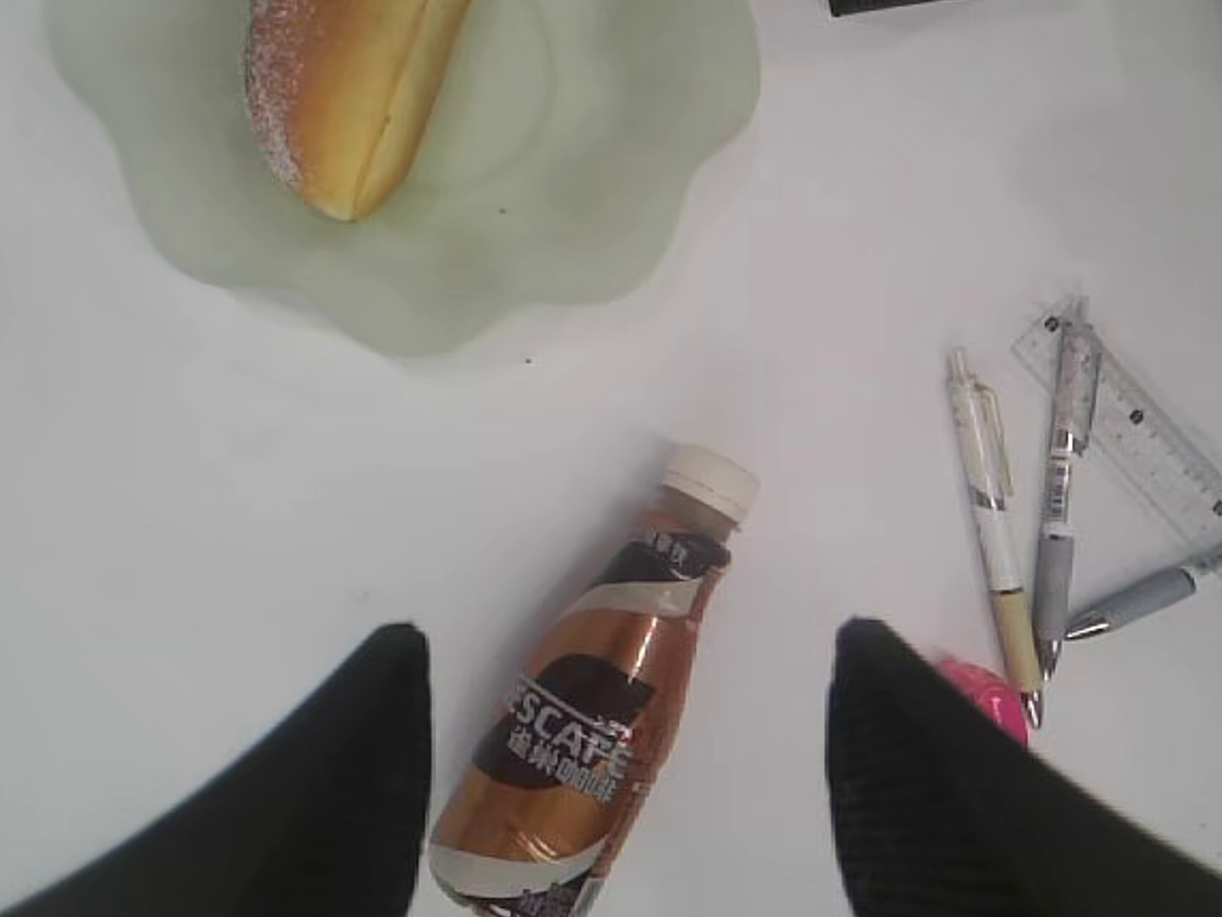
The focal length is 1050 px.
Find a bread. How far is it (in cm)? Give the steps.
Location: (357, 22)
Edge pixels: (246, 81), (441, 81)
Size in pixels = 441 - 246 = 195 px
True size: about 6.0 cm
Distance = focal length * true size / size in pixels = 1050 * 6.0 / 195 = 32.3 cm
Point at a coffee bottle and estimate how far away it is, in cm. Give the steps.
Location: (528, 838)
Edge pixels: (536, 652), (676, 726)
Size in pixels = sqrt((676 - 536)^2 + (726 - 652)^2) = 158 px
True size: about 5.2 cm
Distance = focal length * true size / size in pixels = 1050 * 5.2 / 158 = 34.6 cm
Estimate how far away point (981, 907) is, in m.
0.077
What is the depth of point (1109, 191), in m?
0.425
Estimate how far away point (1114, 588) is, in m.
0.420
